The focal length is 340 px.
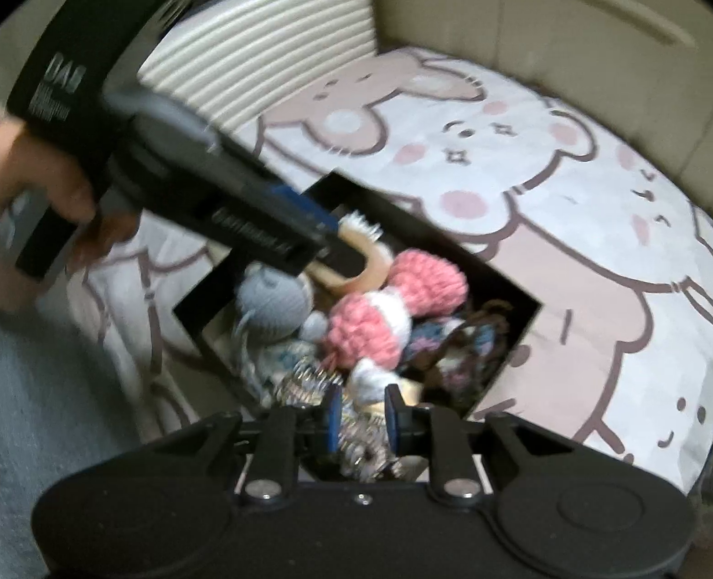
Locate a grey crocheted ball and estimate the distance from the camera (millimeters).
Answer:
(272,302), 197 millimeters

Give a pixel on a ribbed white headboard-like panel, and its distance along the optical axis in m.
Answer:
(267, 42), 0.374 m

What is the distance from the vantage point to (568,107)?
0.363 metres

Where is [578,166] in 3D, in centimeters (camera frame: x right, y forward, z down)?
(25.9, 31.3, -15.0)

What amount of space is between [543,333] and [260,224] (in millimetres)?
230

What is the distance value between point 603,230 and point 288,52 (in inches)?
18.97

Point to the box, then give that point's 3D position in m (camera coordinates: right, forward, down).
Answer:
(504, 284), at (0.094, 0.198, -0.004)

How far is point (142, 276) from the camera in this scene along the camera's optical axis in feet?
1.033

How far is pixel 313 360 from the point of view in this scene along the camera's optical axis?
0.689ft

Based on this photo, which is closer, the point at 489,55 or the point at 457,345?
the point at 457,345

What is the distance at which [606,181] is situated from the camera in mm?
300

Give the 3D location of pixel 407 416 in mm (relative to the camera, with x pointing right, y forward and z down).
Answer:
(15, 92, 37)

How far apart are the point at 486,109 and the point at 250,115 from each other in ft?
1.103

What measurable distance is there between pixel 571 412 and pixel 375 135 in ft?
1.144

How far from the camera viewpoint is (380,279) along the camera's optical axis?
210 millimetres

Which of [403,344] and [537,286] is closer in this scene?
[403,344]

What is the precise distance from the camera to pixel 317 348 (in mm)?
211

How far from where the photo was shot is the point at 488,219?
0.295 m

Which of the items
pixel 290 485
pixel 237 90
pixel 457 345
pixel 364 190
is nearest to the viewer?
pixel 290 485

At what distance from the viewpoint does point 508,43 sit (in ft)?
1.186
